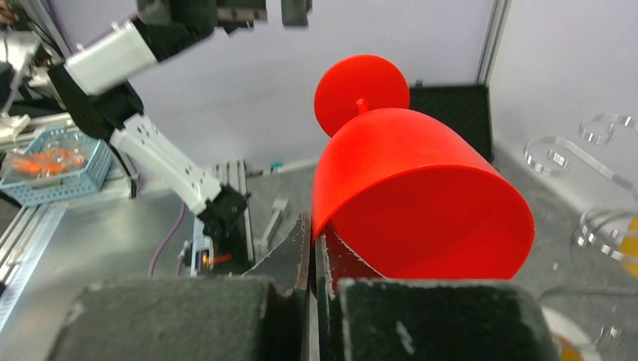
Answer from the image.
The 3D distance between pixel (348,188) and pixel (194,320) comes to 8.1cm.
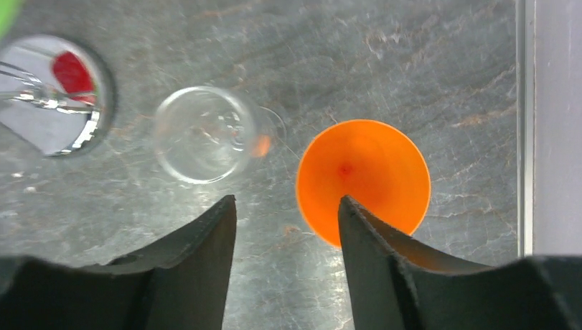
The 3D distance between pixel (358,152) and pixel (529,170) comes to 25.9cm.
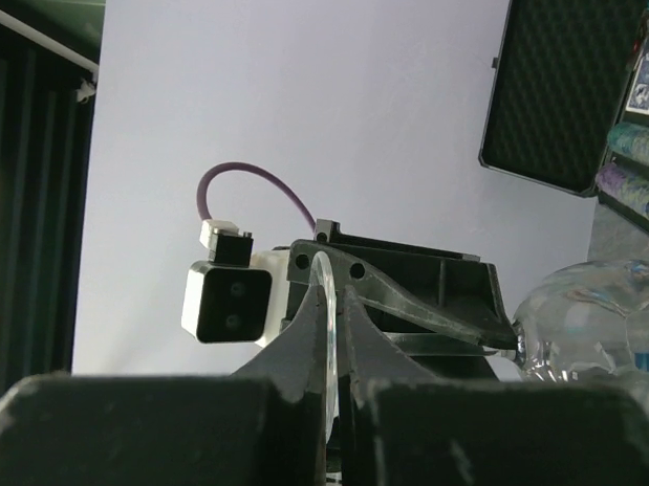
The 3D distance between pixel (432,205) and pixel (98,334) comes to 71.0cm.
